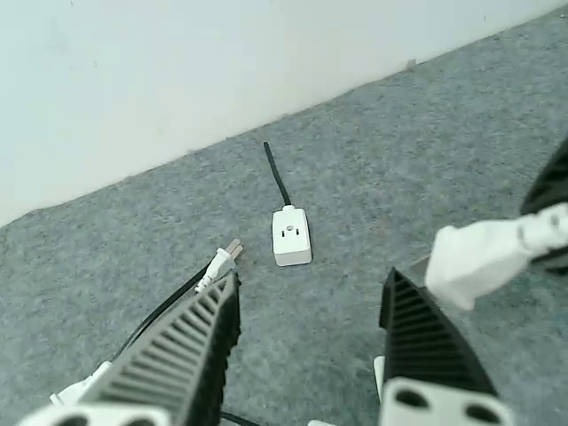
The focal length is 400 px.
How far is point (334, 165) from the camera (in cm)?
41.6
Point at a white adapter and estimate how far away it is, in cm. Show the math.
Position in the image: (290, 234)
Endpoints: (272, 237), (308, 233)
Size in pixels = √((308 - 272)² + (237 - 233)²) = 36 px
True size ≈ 2.9 cm
Distance from the camera = focal length × true size / size in pixels = 400 × 2.9 / 36 = 32.2 cm
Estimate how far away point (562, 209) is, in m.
0.100
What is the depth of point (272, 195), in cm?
39.9
